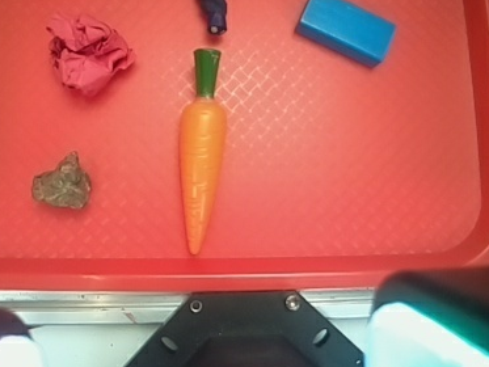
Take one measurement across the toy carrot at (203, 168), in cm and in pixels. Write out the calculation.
True size ≈ 11.7 cm
Opposite edges: (203, 49), (203, 239)
Size in the image = 239 - 49 = 190 px
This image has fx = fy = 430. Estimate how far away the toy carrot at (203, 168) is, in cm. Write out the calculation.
Distance = focal length * true size / size in the image = 430 * 11.7 / 190 = 26.5 cm
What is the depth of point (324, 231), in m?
0.28
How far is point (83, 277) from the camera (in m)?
0.25
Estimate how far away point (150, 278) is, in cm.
25.4
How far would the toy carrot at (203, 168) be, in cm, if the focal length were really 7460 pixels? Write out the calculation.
Distance = focal length * true size / size in the image = 7460 * 11.7 / 190 = 459.4 cm
